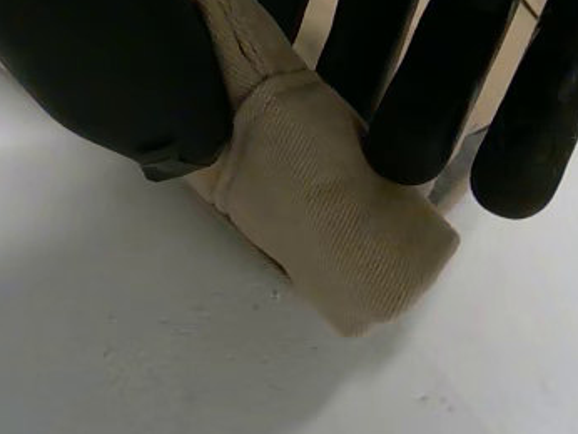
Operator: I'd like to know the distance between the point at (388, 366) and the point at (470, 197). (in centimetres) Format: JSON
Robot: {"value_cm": 7.3}
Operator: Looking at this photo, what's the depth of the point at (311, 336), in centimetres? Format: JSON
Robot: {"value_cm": 15.2}
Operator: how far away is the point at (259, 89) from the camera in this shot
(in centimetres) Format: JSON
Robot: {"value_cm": 11.1}
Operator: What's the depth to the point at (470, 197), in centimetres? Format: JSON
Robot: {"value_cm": 20.6}
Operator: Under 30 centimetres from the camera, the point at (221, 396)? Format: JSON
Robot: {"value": true}
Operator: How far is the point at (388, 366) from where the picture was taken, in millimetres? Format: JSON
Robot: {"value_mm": 157}
